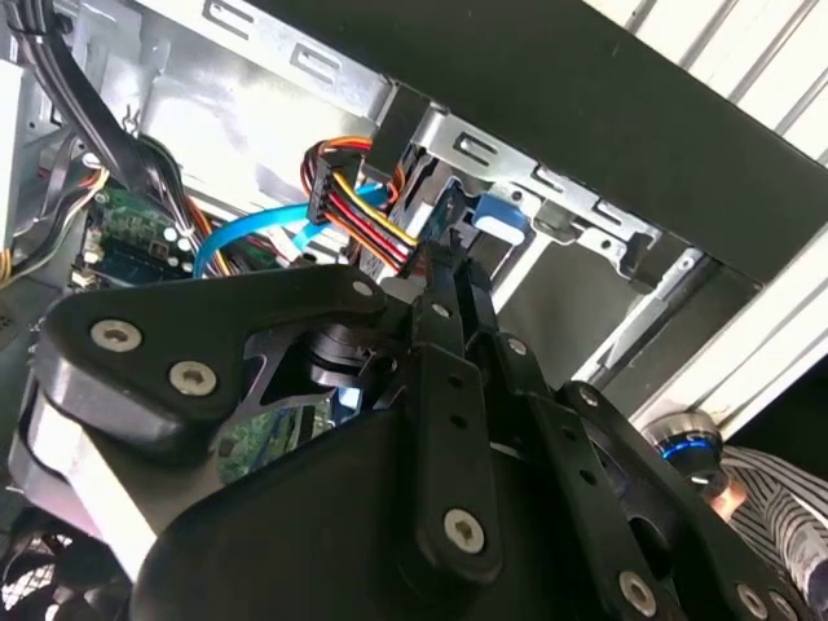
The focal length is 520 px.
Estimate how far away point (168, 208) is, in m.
0.244
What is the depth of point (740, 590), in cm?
7.8
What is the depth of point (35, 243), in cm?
31.5
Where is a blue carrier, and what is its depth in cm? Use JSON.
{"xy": [488, 219], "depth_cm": 15.7}
